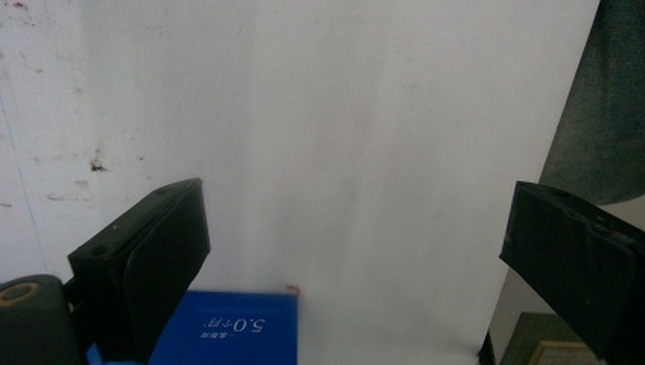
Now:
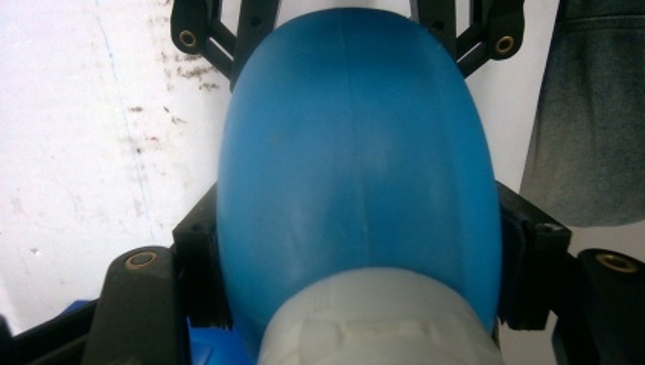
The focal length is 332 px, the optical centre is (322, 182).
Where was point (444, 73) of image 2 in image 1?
moved
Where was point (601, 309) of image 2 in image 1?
on the gripper
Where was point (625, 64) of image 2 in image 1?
out of view
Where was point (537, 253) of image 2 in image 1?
moved
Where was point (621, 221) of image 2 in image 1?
[614, 197]
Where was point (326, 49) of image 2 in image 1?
out of view
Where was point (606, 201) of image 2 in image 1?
[606, 172]
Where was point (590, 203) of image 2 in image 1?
[591, 173]
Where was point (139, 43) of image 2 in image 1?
out of view
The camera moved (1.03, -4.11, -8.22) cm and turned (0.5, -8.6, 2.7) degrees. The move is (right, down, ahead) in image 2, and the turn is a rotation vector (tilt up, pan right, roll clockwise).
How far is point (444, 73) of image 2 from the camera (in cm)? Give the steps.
In image 1: it moved, so can't triangulate
Depth ≈ 7.0 cm
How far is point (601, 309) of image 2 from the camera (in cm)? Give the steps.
In image 1: it moves with the camera, so can't triangulate
Depth ≈ 5.6 cm
